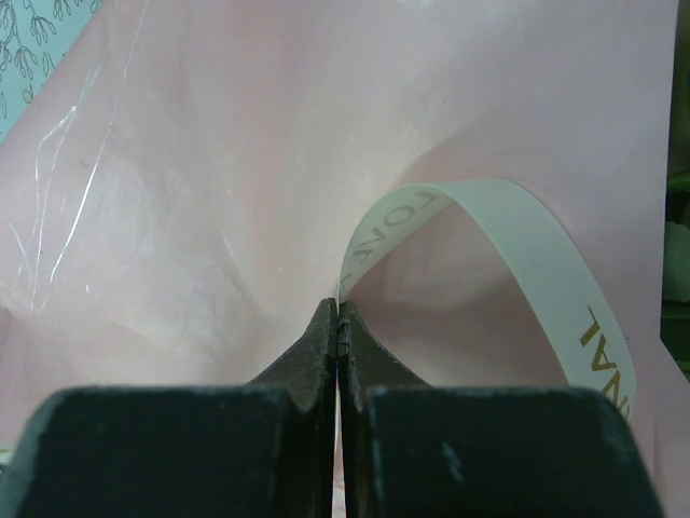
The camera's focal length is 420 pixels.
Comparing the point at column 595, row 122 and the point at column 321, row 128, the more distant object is the point at column 321, row 128.
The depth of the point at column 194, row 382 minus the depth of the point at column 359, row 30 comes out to 5 cm.
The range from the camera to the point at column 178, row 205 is 18 cm.
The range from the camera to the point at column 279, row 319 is 17 cm.
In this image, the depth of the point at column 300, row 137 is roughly 16 cm.
